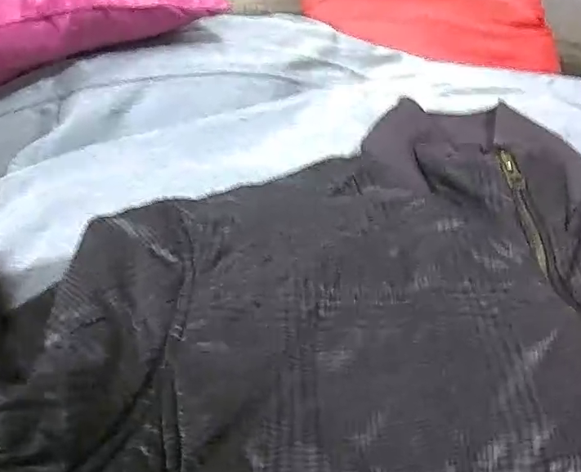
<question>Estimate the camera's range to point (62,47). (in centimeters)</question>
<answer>42.9 cm</answer>
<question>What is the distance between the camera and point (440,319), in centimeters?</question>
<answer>20.9 cm</answer>
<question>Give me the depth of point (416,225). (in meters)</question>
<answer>0.263 m</answer>
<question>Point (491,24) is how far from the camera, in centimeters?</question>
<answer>66.1 cm</answer>
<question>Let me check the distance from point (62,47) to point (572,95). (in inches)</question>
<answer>22.4 in</answer>
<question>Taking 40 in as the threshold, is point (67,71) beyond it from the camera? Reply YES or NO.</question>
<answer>NO</answer>
